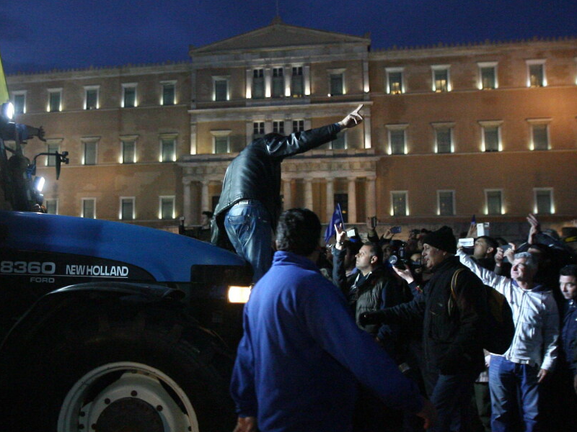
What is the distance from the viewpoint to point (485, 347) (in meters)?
4.51

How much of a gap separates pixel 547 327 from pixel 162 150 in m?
41.9

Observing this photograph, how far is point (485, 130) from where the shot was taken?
4055cm

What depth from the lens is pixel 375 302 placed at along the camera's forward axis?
19.8 ft

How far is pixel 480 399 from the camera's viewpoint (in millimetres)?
6008

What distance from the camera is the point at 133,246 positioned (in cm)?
366

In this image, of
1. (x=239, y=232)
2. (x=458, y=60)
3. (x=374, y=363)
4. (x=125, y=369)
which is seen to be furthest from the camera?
(x=458, y=60)

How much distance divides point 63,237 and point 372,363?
2.26 meters

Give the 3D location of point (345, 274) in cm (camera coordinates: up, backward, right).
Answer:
(-78, -758, 75)

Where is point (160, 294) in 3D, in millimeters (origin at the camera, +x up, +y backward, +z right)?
(-434, -3224, -700)

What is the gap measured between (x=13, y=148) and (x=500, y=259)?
6133 millimetres

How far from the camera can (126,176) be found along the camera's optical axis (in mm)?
44663

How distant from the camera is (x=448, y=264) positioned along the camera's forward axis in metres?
4.59

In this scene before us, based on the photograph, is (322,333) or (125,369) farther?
(125,369)

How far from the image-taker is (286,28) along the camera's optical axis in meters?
42.9

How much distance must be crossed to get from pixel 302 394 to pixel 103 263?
5.58 feet

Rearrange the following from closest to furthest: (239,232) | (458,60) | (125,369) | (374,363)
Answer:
(374,363), (125,369), (239,232), (458,60)

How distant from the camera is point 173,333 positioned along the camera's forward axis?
3.13 meters

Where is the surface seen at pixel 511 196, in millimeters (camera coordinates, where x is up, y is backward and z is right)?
(1337, -39388, 15568)

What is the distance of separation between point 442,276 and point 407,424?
1784 millimetres

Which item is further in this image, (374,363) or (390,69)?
(390,69)

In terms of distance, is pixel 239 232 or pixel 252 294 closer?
pixel 252 294

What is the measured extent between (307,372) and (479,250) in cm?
645
